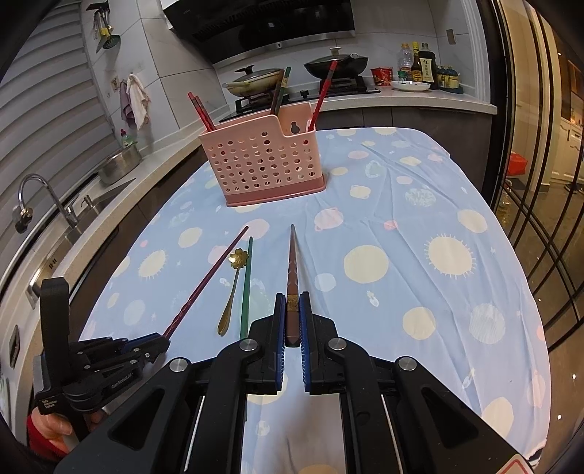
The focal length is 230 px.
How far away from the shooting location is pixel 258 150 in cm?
32.2

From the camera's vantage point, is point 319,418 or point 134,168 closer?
point 319,418

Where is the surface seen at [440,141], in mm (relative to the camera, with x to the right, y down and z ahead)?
(625, -441, 739)

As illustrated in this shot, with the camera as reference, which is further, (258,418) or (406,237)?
(406,237)

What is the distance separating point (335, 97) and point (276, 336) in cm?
95.0

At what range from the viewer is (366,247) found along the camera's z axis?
262 mm

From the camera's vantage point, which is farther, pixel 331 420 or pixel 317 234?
pixel 317 234

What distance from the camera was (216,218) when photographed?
384mm

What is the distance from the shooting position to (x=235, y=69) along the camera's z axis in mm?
1091

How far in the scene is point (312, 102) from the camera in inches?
30.46

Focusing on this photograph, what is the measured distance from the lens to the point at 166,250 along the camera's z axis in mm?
353

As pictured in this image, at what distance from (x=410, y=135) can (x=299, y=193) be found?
379mm

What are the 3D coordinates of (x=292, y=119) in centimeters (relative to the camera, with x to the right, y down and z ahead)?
(-0.1, -21.2, 33.9)

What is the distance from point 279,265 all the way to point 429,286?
0.173 m

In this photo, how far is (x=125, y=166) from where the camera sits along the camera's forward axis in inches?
31.11

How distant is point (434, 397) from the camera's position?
46 millimetres

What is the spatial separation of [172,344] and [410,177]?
439 mm
